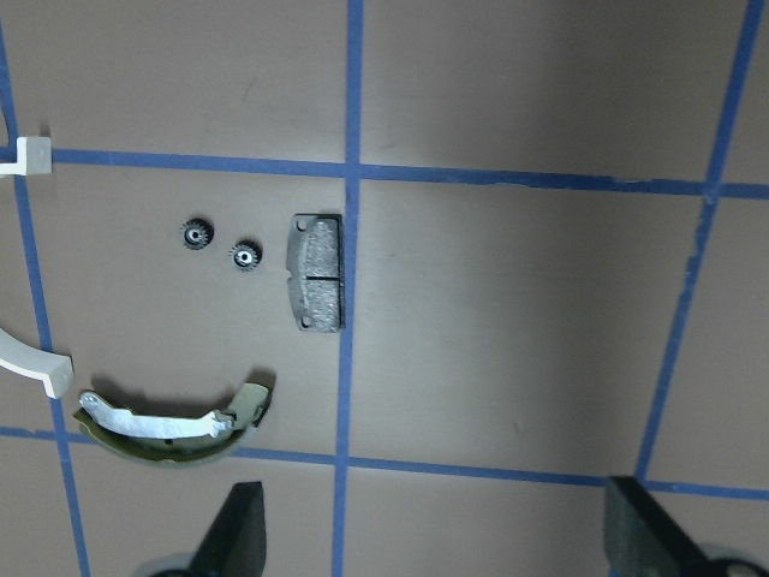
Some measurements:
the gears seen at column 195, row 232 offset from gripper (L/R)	left 15.3 cm
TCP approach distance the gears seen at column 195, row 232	25.0 cm
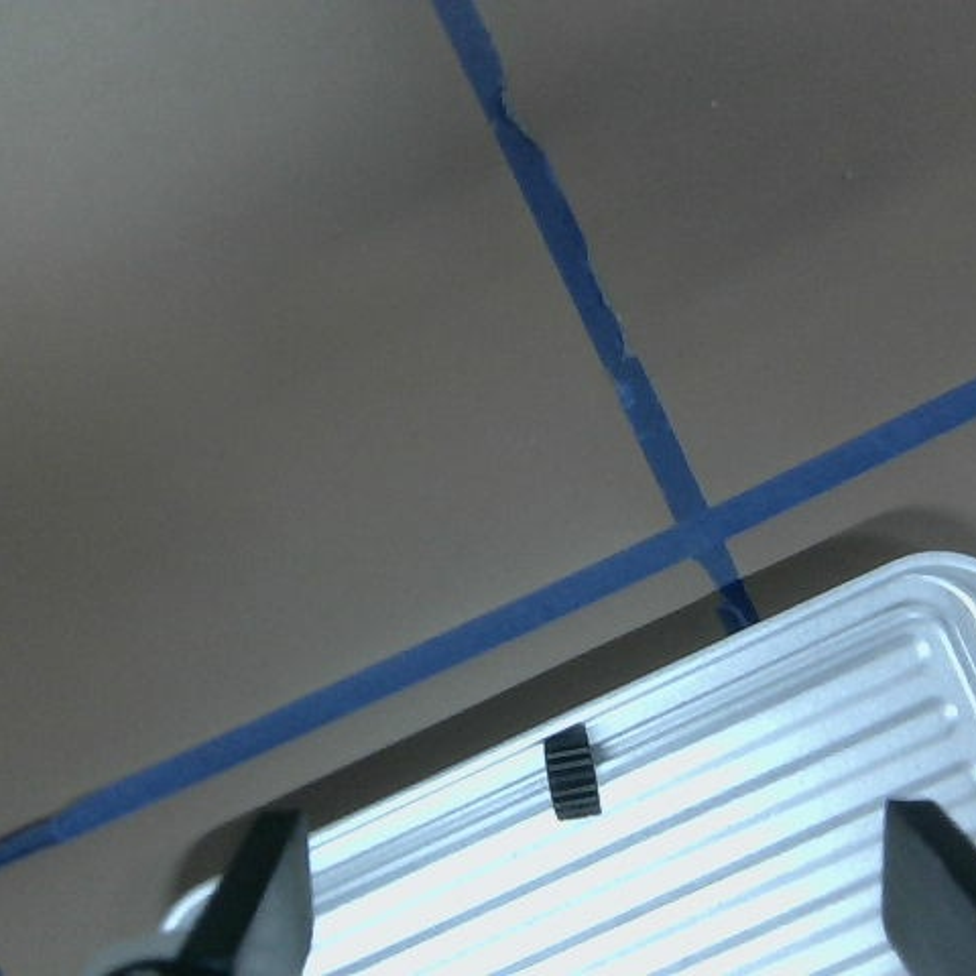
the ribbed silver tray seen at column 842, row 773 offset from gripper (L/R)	right 7.8 cm
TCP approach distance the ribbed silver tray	10.2 cm
